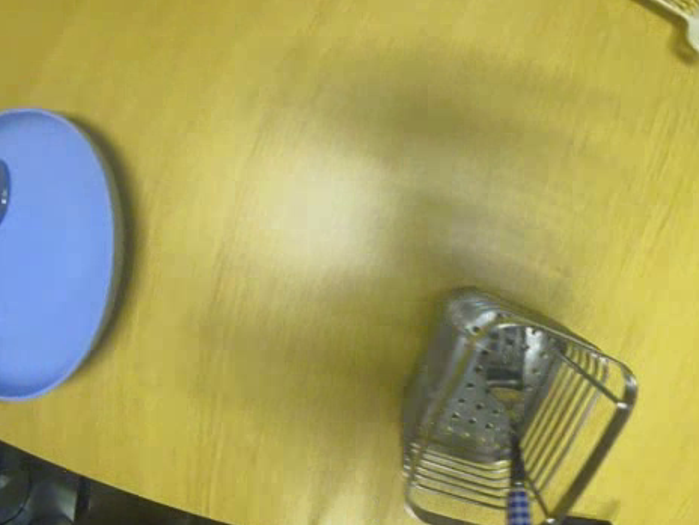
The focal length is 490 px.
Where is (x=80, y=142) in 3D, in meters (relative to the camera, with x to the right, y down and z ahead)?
(-0.163, -0.093, 0.260)

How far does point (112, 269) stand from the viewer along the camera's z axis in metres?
0.257

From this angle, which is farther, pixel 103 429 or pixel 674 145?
pixel 103 429

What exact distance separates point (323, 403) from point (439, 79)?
0.228 metres

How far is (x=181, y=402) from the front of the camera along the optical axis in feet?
0.940

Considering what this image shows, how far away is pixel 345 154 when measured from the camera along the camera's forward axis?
10.74 inches

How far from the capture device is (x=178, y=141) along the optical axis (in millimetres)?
277

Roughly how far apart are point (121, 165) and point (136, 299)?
0.096 metres

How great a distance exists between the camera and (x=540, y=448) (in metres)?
0.257

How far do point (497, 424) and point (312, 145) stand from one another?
0.212 m

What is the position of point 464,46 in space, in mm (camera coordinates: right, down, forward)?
(59, -152, 265)

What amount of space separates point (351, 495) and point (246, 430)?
8.4cm

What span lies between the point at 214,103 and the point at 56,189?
116 millimetres

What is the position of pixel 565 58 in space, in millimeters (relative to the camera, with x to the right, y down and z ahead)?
(120, -153, 261)

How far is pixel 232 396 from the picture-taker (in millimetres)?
284

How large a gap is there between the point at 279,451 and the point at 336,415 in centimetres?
4.7

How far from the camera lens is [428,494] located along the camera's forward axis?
0.919 ft

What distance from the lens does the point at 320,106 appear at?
27.2 cm

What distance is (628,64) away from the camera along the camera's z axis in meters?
0.257
